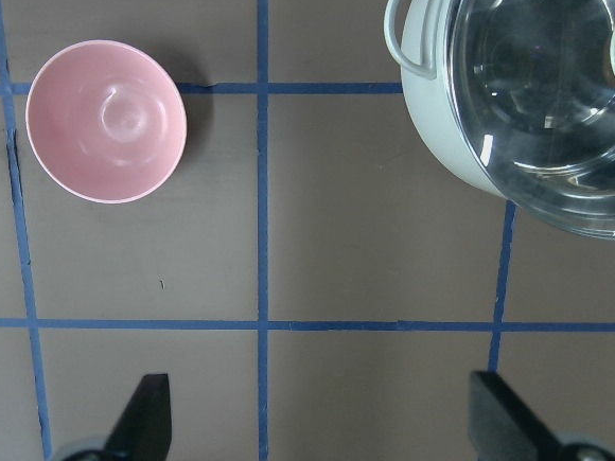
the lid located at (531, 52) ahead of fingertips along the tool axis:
26 cm
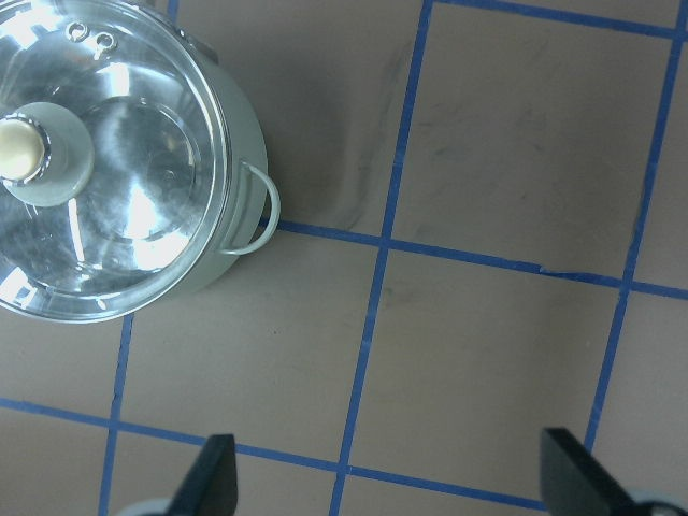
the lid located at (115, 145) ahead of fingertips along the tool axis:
23 cm
